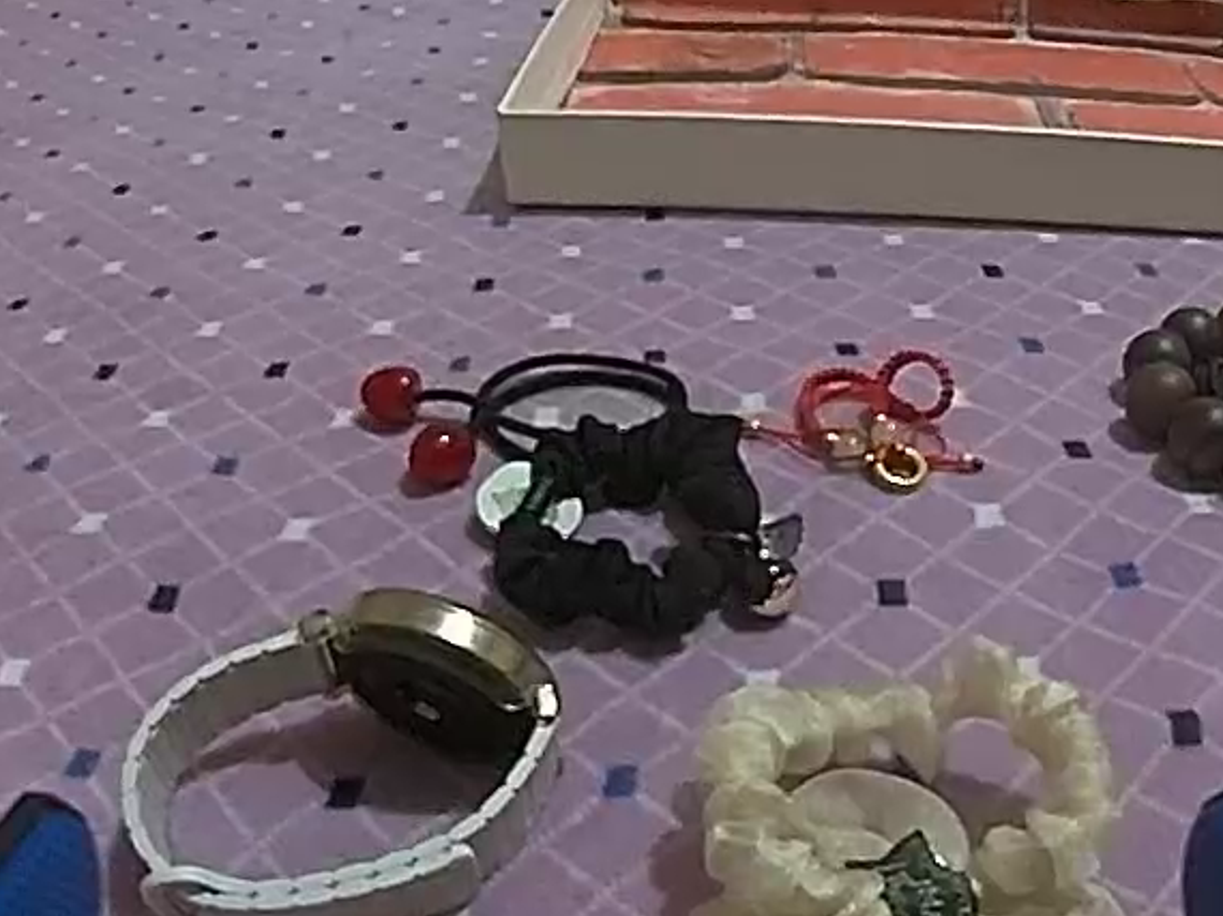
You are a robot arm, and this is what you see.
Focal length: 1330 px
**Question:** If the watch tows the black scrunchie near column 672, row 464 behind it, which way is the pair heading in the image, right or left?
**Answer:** Left.

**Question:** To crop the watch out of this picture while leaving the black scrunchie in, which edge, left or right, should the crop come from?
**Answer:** Left.

